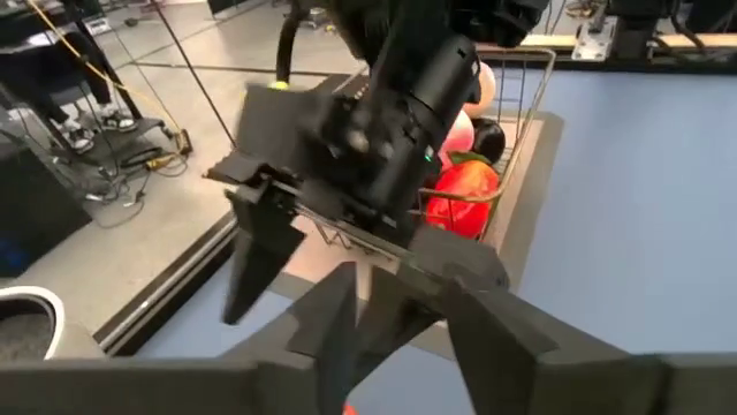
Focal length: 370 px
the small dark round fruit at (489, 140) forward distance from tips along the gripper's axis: 35.2 cm.
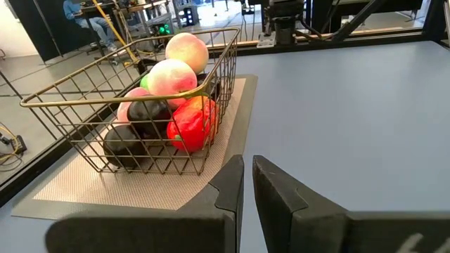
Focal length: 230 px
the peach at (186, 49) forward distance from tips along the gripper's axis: 31.8 cm.
